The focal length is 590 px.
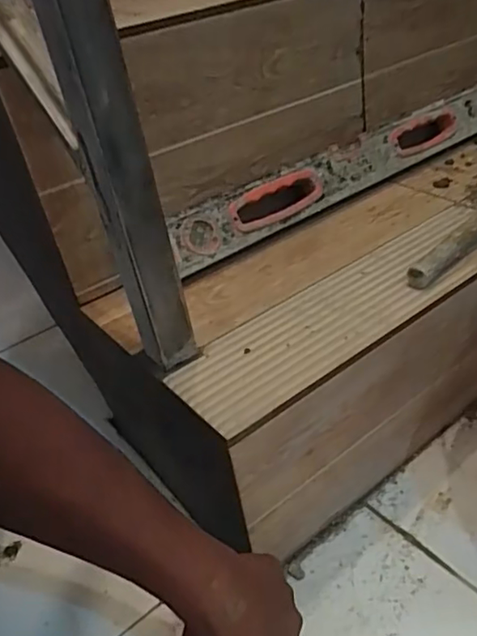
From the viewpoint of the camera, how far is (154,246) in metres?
0.43

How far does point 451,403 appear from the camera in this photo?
62.2 centimetres

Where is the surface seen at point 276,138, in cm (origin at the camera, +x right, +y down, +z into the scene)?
(4.3, -19.6, 64.8)

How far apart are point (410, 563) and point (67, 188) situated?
454 millimetres

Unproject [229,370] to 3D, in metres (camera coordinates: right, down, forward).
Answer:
(-0.007, 0.043, 0.475)

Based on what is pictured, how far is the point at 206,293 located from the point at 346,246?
6.19 inches

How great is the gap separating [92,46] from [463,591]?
0.51 m

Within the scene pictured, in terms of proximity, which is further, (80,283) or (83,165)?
(80,283)

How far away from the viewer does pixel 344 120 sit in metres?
0.71

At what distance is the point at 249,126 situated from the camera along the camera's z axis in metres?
0.62

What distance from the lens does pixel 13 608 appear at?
21.61 inches

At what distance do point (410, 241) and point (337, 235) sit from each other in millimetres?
79

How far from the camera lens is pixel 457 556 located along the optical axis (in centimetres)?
51.6

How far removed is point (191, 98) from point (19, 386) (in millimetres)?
341

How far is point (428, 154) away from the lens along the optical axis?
756 millimetres

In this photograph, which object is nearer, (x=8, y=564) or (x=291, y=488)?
(x=291, y=488)

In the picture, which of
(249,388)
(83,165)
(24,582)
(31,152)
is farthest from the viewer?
(24,582)

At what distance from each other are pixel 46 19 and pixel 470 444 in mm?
548

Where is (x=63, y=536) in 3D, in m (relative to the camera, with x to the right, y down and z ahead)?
(-0.107, 0.135, 0.364)

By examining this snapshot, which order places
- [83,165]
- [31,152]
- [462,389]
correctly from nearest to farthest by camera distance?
[83,165], [31,152], [462,389]

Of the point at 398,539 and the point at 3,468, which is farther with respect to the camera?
the point at 398,539

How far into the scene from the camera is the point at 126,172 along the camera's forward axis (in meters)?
0.39

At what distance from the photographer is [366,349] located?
0.48m
